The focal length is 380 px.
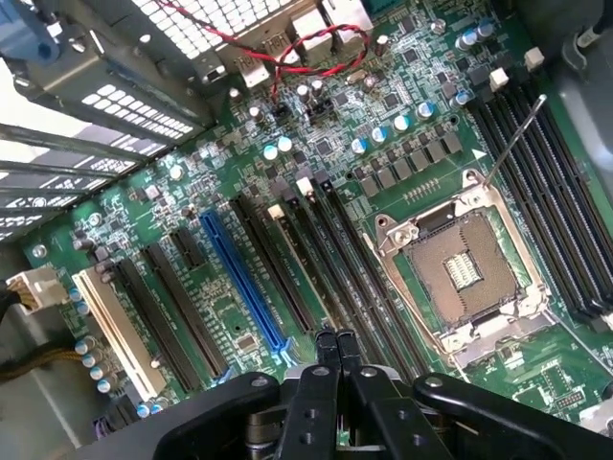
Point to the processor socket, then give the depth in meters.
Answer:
(465, 269), 0.219 meters

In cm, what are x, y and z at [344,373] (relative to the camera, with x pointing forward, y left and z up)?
(11.9, -1.2, -4.4)

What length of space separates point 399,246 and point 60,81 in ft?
0.561

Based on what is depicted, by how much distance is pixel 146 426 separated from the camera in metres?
0.081

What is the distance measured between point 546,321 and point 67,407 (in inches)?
10.81

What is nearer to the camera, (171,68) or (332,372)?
(332,372)

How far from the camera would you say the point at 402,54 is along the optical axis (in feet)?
0.690

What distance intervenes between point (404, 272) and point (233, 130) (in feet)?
0.425

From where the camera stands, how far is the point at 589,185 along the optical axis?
0.211 meters

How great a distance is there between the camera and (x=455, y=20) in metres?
0.208

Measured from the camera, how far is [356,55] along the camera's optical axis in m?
0.211

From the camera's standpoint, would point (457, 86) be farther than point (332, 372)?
Yes

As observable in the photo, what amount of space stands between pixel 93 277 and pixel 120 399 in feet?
0.255

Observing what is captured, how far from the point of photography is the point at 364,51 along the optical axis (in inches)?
8.24

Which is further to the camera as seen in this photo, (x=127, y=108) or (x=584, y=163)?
(x=584, y=163)

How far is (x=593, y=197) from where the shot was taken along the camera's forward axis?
212 millimetres

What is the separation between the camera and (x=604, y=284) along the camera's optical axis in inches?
8.30

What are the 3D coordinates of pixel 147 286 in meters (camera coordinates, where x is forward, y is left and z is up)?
(0.230, 0.097, -0.032)
